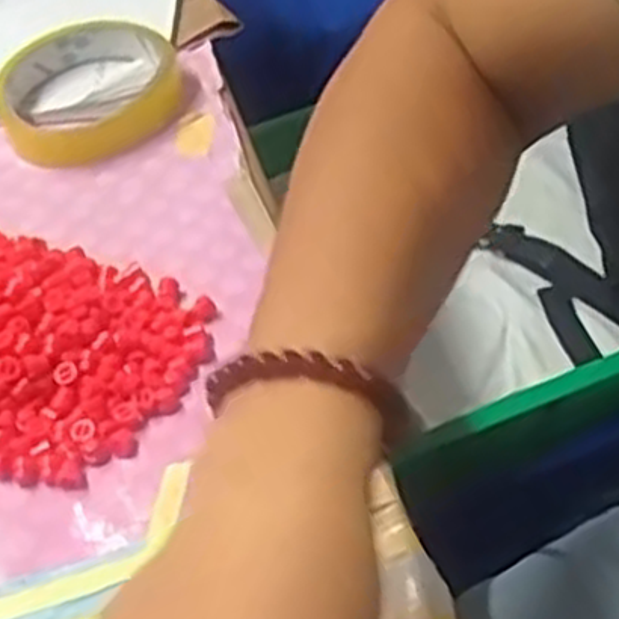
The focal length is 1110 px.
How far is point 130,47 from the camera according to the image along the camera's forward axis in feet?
1.941

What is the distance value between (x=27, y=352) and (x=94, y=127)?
0.520 ft

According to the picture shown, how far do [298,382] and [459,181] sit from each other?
3.95 inches

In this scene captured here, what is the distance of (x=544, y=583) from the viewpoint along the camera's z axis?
1.454 ft

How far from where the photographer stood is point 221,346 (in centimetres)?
46.4

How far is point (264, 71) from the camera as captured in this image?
104.6 centimetres

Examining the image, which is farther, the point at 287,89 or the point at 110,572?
the point at 287,89

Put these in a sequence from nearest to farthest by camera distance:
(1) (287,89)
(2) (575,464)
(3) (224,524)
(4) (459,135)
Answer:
(3) (224,524)
(4) (459,135)
(2) (575,464)
(1) (287,89)

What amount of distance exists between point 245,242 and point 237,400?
200mm

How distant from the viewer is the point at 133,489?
16.19 inches

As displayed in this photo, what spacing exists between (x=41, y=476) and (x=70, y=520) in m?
0.022

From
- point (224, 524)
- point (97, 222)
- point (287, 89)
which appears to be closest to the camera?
point (224, 524)

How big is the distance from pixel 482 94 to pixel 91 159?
253 millimetres

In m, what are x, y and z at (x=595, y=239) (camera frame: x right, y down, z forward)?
(0.226, -0.055, 0.882)

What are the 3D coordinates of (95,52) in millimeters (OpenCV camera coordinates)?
(-116, -139, 601)

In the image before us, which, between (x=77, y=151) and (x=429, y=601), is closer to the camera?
(x=429, y=601)

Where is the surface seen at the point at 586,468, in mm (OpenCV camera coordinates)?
(190, 110, 761)

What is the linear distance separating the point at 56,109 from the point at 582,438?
42.4 centimetres

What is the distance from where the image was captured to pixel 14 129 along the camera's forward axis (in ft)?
1.834

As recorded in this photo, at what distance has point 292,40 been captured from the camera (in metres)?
1.060

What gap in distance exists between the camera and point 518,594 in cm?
44.1

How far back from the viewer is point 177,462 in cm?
41.5
